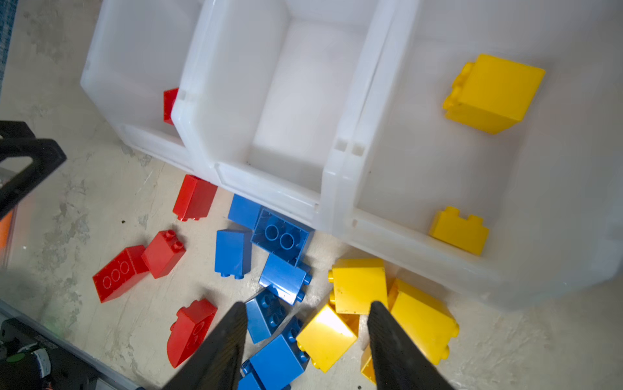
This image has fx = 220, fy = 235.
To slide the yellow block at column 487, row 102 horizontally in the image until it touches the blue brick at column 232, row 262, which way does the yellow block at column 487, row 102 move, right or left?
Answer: Left.
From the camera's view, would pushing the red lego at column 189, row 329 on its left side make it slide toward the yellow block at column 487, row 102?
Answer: Yes.
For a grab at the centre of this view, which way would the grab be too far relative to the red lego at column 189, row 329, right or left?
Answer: Right.
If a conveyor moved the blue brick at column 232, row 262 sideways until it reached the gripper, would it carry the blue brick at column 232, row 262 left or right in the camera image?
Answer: Right.
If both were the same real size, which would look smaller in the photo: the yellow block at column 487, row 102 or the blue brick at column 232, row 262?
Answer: The blue brick.
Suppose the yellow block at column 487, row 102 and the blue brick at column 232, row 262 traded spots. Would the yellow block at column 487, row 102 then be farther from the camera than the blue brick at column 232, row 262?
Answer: Yes.
